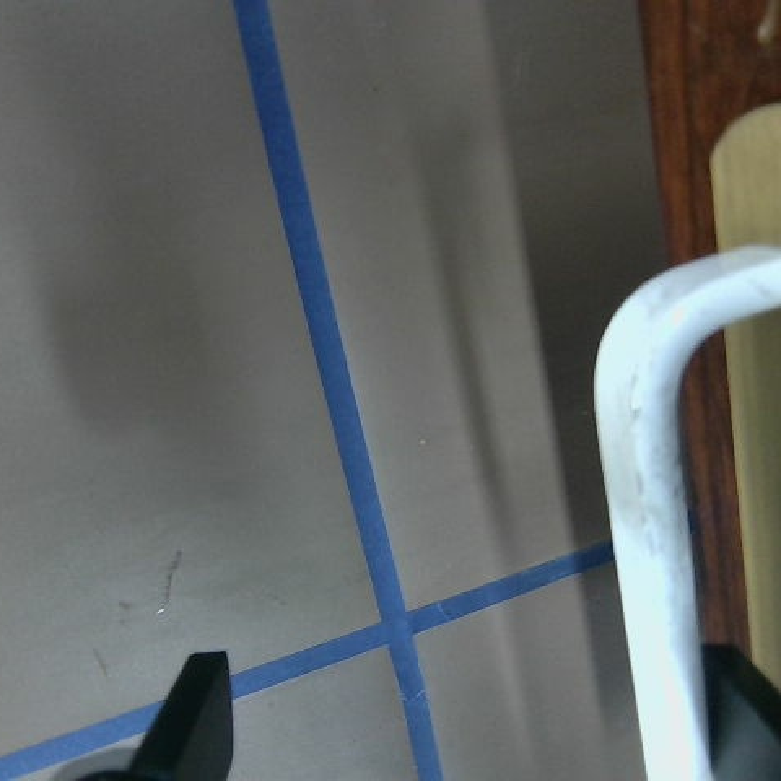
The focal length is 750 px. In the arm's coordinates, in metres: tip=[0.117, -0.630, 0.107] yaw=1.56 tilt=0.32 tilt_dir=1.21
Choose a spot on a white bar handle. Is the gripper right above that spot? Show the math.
White bar handle: pixel (693, 300)
Spot straight below the gripper: (337, 492)
Offset right in the picture ~ 0.030 m
Offset up in the picture ~ 0.078 m
Picture right, in the arm's axes = (cos(yaw), sin(yaw)) = (cos(1.56), sin(1.56)) = (0.011, 1.000)
Picture up, in the arm's axes = (-sin(yaw), cos(yaw)) = (-1.000, 0.011)
Move = offset right * picture right + offset up * picture up = 0.030 * (0.011, 1.000) + 0.078 * (-1.000, 0.011) = (-0.078, 0.031) m
Target = tip + move = (0.117, -0.630) + (-0.078, 0.031) = (0.039, -0.599) m
Length of the move = sqrt((-0.078)**2 + 0.031**2) = 0.084 m
Lined up (within 0.02 m)? 0.084 >= 0.02, so no
